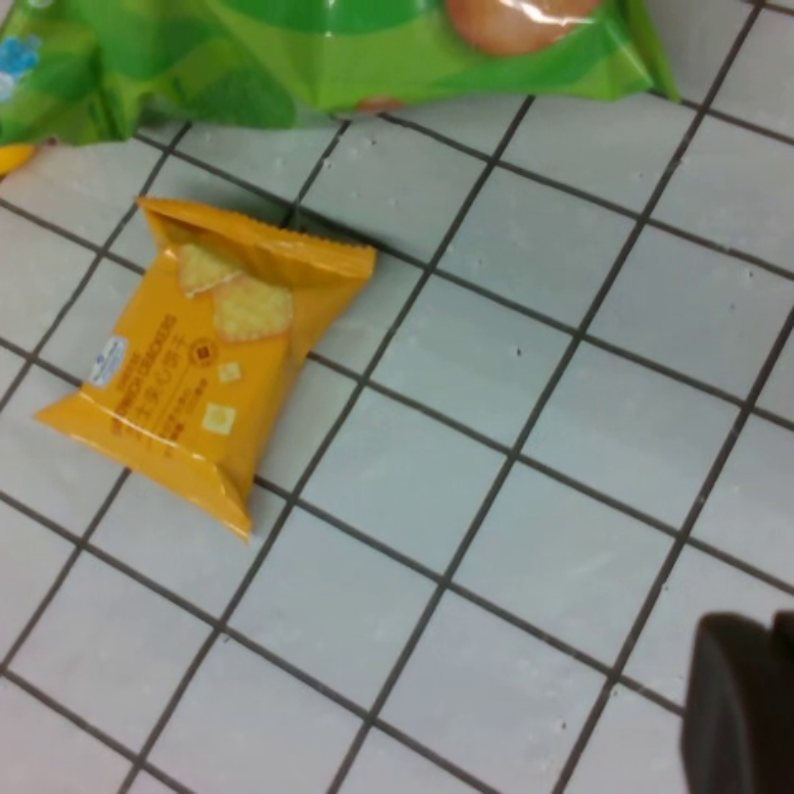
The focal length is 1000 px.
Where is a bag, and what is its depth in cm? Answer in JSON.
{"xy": [86, 70], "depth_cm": 26.8}
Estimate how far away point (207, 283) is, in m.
0.268
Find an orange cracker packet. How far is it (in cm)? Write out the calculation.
Location: (186, 389)
Edges: (144, 473), (260, 224)
Size in pixels = sqrt((260 - 144)^2 + (473 - 224)^2) = 275 px
Real size: about 7.6 cm
Distance = focal length * real size / size in pixels = 1000 * 7.6 / 275 = 27.6 cm
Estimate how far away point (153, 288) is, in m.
0.269
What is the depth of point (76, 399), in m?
0.267
